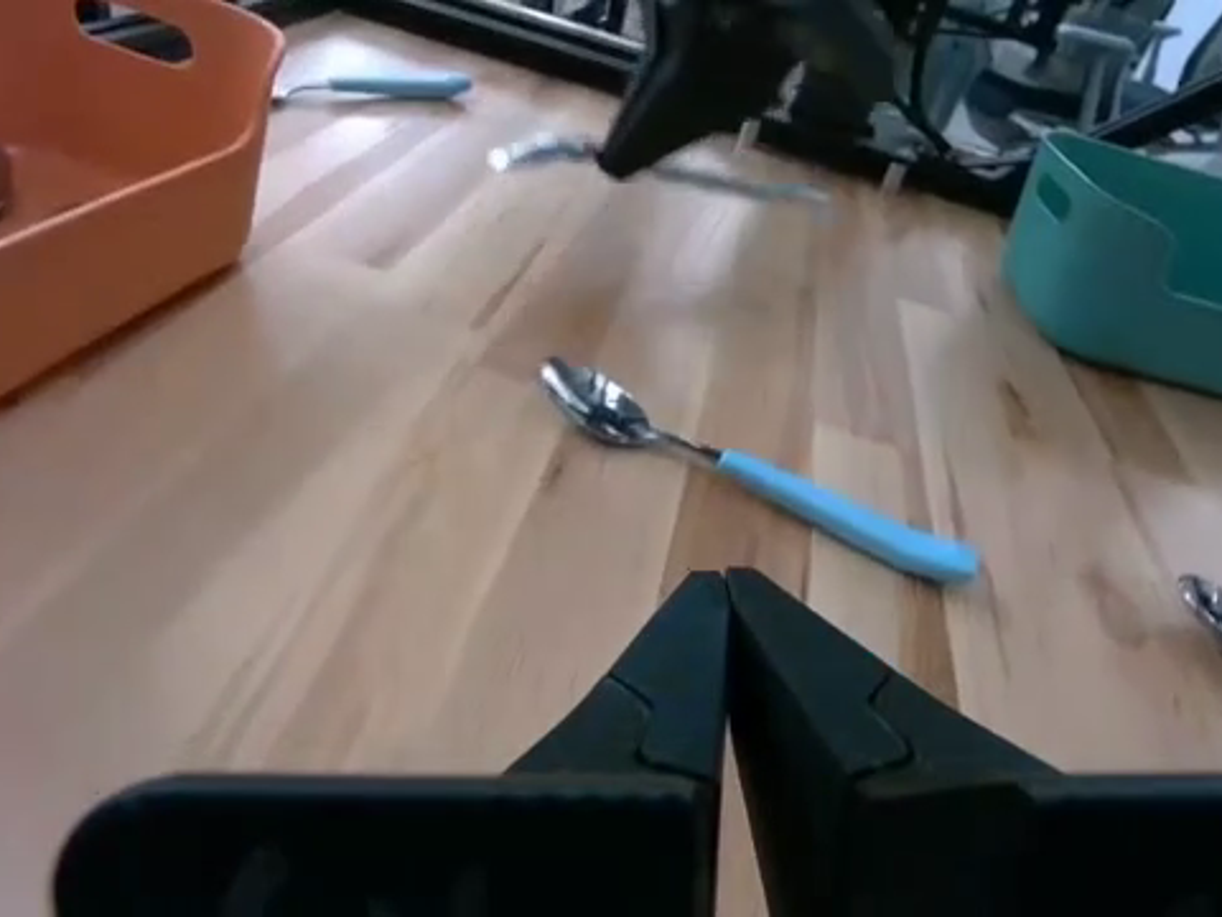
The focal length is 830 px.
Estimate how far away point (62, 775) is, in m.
0.156
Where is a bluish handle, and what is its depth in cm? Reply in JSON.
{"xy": [436, 87], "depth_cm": 49.2}
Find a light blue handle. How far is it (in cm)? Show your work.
Location: (899, 546)
Edges: (718, 467), (974, 575)
Apparent size = sqrt((974 - 718)^2 + (575 - 467)^2) = 278 px
Physical size ≈ 8.7 cm
Depth = focal length * physical size / apparent size = 830 * 8.7 / 278 = 26.0 cm
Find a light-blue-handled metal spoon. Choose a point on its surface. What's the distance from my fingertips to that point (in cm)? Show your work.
Where the fingertips would meet: pixel (731, 610), depth ≈ 11.0 cm
Light-blue-handled metal spoon: pixel (594, 403), depth ≈ 27.7 cm
Ahead = object depth - fingertip depth = 27.7 - 11.0 = 16.7 cm
Right of the fingertips ≈ -3.0 cm
Down from the fingertips ≈ -4.0 cm
Distance = sqrt(ahead^2 + right^2 + down^2) = sqrt(16.7^2 + (-3.0)^2 + (-4.0)^2) = 17.4 cm
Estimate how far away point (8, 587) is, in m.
0.183
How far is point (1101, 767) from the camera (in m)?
0.221
